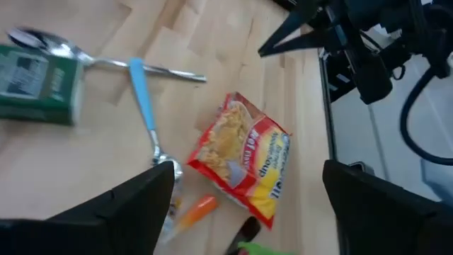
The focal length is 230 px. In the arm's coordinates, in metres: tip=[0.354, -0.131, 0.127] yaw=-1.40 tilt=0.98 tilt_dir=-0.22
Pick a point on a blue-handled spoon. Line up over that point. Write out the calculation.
Blue-handled spoon: pixel (145, 113)
Spot straight below the gripper: (167, 215)
Gap right in the picture ≈ -0.039 m
Gap up in the picture ≈ 0.100 m
Picture right, in the arm's axes = (cos(yaw), sin(yaw)) = (cos(-1.40), sin(-1.40)) = (0.170, -0.985)
Picture up, in the arm's axes = (-sin(yaw), cos(yaw)) = (0.985, 0.170)
Move = gap right × picture right + gap up × picture up = -0.039 × (0.170, -0.985) + 0.100 × (0.985, 0.170) = (0.092, 0.055) m
New position = tip + move = (0.354, -0.131) + (0.092, 0.055) = (0.446, -0.076) m
Length of the move = √(0.092² + 0.055²) = 0.107 m
Lined up before the move (within 0.02 m)? 0.107 ≥ 0.02, so no
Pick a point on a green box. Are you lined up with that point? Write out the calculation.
Green box: pixel (35, 85)
Spot straight below the gripper: (167, 215)
Gap right in the picture ≈ -0.127 m
Gap up in the picture ≈ 0.085 m
Picture right, in the arm's axes = (cos(yaw), sin(yaw)) = (cos(-1.40), sin(-1.40)) = (0.170, -0.985)
Picture up, in the arm's axes = (-sin(yaw), cos(yaw)) = (0.985, 0.170)
Move = gap right × picture right + gap up × picture up = -0.127 × (0.170, -0.985) + 0.085 × (0.985, 0.170) = (0.062, 0.140) m
New position = tip + move = (0.354, -0.131) + (0.062, 0.140) = (0.416, 0.009) m
Length of the move = √(0.062² + 0.140²) = 0.153 m
Lined up (within 0.02 m)? 0.153 ≥ 0.02, so no
